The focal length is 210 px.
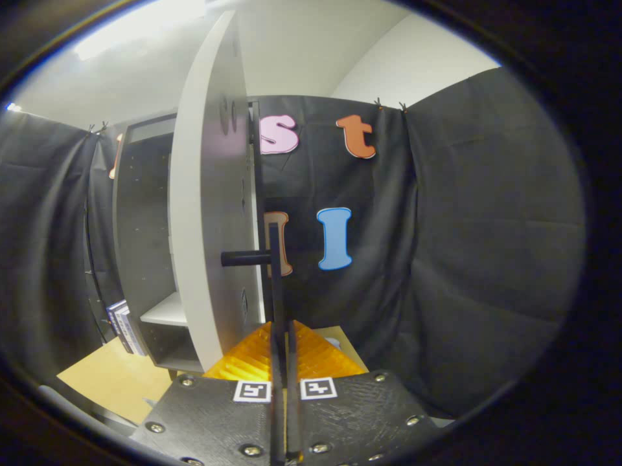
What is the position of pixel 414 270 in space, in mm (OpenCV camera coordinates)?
(578, 228, 1055)

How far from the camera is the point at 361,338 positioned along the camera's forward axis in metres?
1.088

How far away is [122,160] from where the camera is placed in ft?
1.253

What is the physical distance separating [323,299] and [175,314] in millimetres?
700

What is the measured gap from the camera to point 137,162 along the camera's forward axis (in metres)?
0.455

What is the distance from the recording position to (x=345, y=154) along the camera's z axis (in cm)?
94.8

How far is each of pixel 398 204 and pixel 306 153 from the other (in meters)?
0.528

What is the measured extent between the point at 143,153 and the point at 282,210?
61.6 cm

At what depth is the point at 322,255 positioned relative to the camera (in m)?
0.968

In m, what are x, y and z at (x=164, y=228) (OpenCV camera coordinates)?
(-0.536, -0.024, 0.653)

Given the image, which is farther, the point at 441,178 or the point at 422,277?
the point at 422,277

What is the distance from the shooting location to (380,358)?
114.4 centimetres

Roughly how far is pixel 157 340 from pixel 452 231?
1266mm

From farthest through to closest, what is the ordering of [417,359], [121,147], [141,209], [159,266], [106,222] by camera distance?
1. [417,359]
2. [106,222]
3. [159,266]
4. [141,209]
5. [121,147]

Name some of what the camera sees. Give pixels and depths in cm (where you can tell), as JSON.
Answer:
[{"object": "door handle", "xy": [274, 272]}, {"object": "light wooden table", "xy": [111, 378]}, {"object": "cabinet door", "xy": [215, 194]}, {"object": "white shelf", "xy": [167, 312], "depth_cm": 47.6}]

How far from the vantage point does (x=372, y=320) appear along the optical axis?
42.10 inches

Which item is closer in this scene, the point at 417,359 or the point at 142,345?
the point at 142,345

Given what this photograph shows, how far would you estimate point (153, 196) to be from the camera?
22.76 inches
